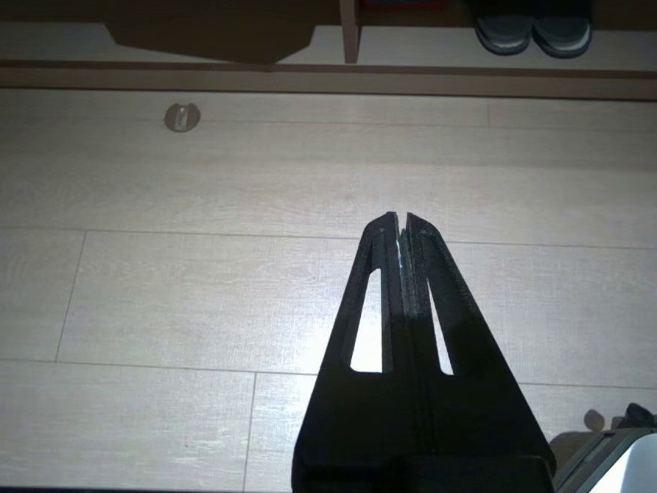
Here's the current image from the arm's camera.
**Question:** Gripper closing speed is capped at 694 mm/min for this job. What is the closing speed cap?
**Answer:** 694 mm/min

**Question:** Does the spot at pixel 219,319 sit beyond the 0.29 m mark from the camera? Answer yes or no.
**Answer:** Yes.

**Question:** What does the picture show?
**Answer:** A black two-fingered gripper points out over a pale wood-plank floor, with a low shelf or cabinet holding a pair of dark shoes or slippers at the top.

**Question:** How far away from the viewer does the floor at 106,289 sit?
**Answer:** 0.720 m.

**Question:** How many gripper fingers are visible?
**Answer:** Two gripper fingers are visible.

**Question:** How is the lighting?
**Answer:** It is uneven, with a bright patch near the middle and darker edges.

